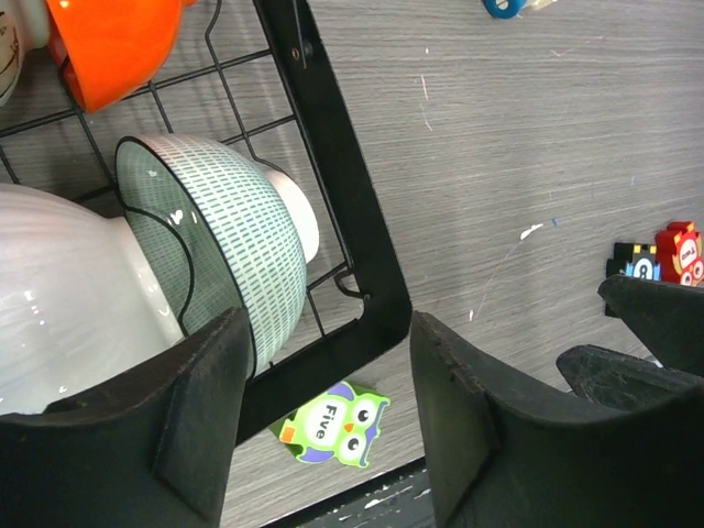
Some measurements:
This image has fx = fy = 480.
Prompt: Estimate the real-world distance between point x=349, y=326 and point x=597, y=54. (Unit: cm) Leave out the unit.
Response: 33.4

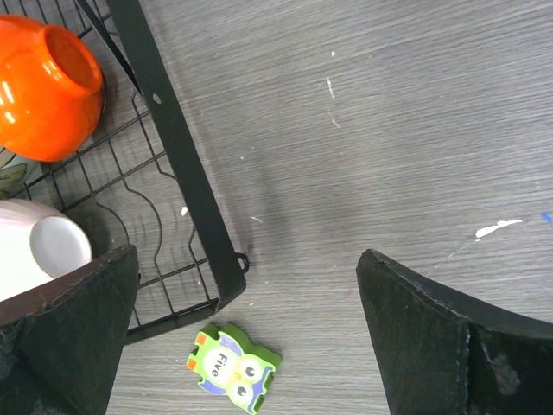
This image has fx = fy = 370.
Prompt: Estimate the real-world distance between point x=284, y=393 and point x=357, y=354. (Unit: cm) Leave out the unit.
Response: 7.0

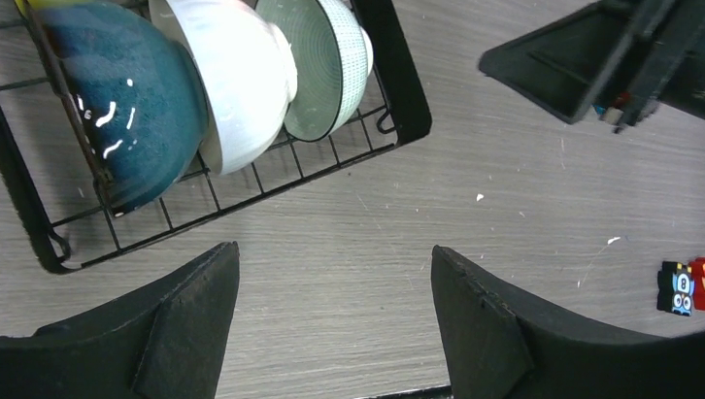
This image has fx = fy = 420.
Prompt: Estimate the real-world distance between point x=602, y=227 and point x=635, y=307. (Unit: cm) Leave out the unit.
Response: 12.3

